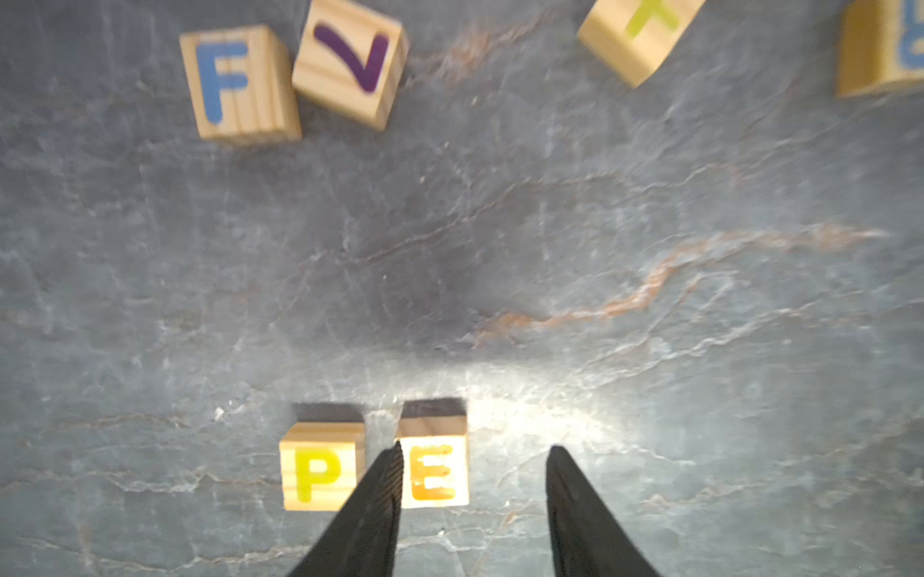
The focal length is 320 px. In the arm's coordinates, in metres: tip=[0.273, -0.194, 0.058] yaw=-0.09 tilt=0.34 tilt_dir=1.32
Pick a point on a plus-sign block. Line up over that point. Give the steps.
Plus-sign block: pixel (630, 31)
Going straight down, the gripper lands at: (458, 392)
Offset right in the image ≈ 0.058 m
Offset up in the image ≈ 0.128 m
Image right, in the arm's axes = (cos(yaw), sin(yaw)) = (cos(-0.09), sin(-0.09)) = (0.996, -0.090)
Image up, in the arm's axes = (-sin(yaw), cos(yaw)) = (0.090, 0.996)
Move = offset right × image right + offset up × image up = 0.058 × (0.996, -0.090) + 0.128 × (0.090, 0.996) = (0.069, 0.122) m
New position = tip + move = (0.273, -0.194) + (0.069, 0.122) = (0.342, -0.072) m
Length of the move = √(0.069² + 0.122²) = 0.140 m
Lined up before moving (within 0.02 m)? 0.140 ≥ 0.02, so no
